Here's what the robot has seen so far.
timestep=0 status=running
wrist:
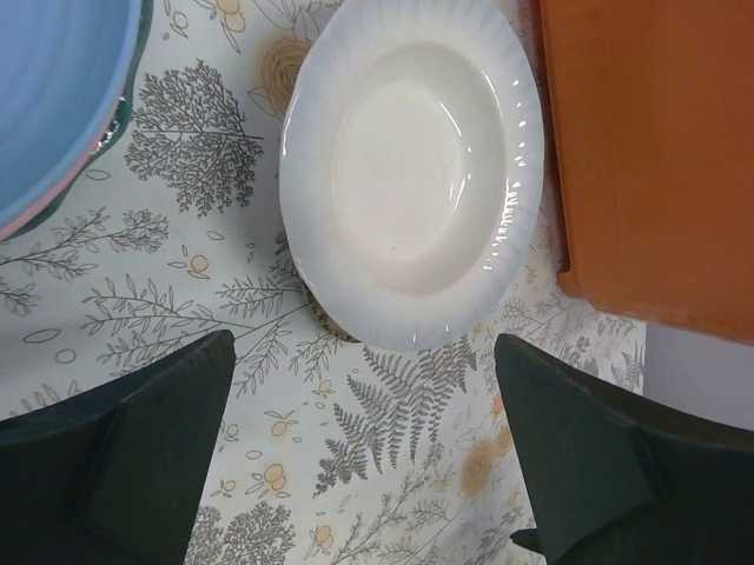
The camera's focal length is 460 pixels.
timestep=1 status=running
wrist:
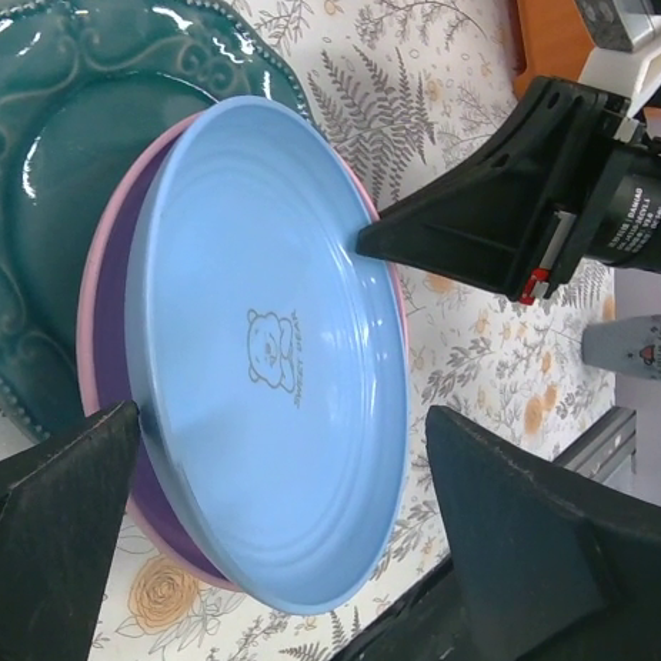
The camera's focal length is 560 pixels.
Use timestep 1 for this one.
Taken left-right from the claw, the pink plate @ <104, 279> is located 5.2 centimeters to the left.
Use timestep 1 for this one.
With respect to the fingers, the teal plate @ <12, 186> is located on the left.
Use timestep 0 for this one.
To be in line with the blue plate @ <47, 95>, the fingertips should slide 9.3 centimeters to the left.
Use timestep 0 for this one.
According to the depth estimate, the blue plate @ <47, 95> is 13.5 centimeters from the camera.
